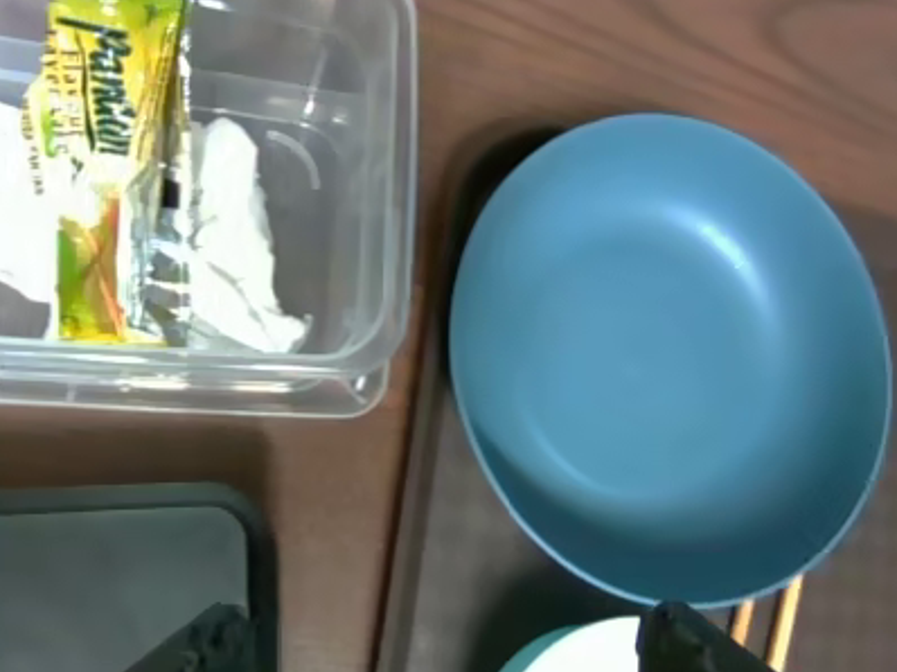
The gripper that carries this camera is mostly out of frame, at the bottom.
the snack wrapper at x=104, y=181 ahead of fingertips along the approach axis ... 7 inches
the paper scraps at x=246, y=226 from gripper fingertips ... 8 inches
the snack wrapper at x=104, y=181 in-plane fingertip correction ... left 4 inches, up 1 inch
